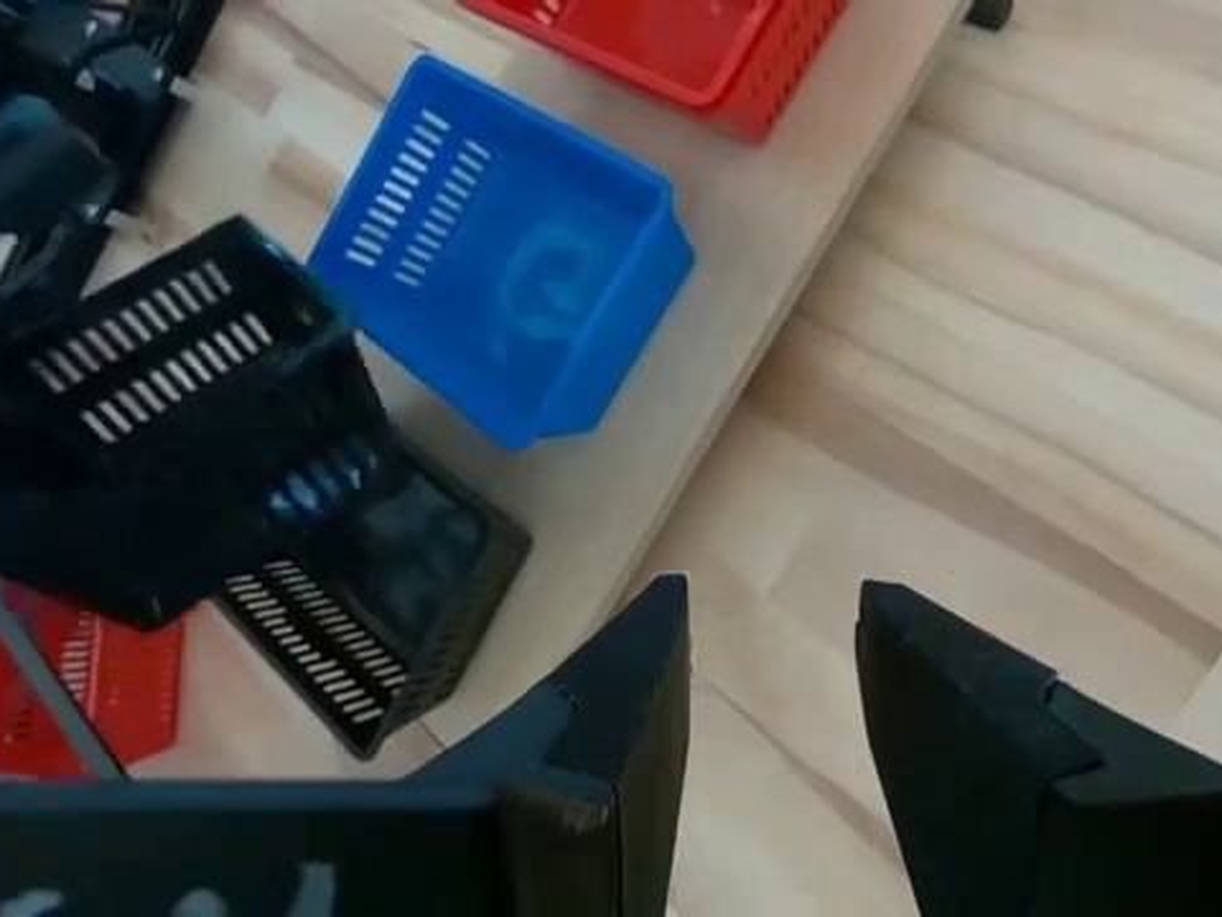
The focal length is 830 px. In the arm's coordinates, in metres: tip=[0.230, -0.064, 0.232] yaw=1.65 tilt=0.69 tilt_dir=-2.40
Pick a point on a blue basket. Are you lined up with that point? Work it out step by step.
Blue basket: pixel (495, 243)
Where the gripper would land, going straight down: (1010, 611)
Offset right in the image ≈ -0.217 m
Offset up in the image ≈ 0.173 m
Image right, in the arm's axes = (cos(yaw), sin(yaw)) = (cos(1.65), sin(1.65)) = (-0.079, 0.997)
Image up, in the arm's axes = (-sin(yaw), cos(yaw)) = (-0.997, -0.079)
Move = offset right × image right + offset up × image up = -0.217 × (-0.079, 0.997) + 0.173 × (-0.997, -0.079) = (-0.155, -0.230) m
New position = tip + move = (0.230, -0.064) + (-0.155, -0.230) = (0.075, -0.294) m
Distance to move = √((-0.155)² + (-0.230)²) = 0.277 m
Lined up (within 0.02 m)? 0.277 ≥ 0.02, so no
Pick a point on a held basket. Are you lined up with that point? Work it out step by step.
Held basket: pixel (138, 419)
Where the gripper would land, going straight down: (1010, 611)
Offset right in the image ≈ -0.261 m
Offset up in the image ≈ 0.064 m
Image right, in the arm's axes = (cos(yaw), sin(yaw)) = (cos(1.65), sin(1.65)) = (-0.079, 0.997)
Image up, in the arm's axes = (-sin(yaw), cos(yaw)) = (-0.997, -0.079)
Move = offset right × image right + offset up × image up = -0.261 × (-0.079, 0.997) + 0.064 × (-0.997, -0.079) = (-0.043, -0.265) m
New position = tip + move = (0.230, -0.064) + (-0.043, -0.265) = (0.187, -0.329) m
Distance to move = √((-0.043)² + (-0.265)²) = 0.268 m
Lined up (within 0.02 m)? 0.268 ≥ 0.02, so no
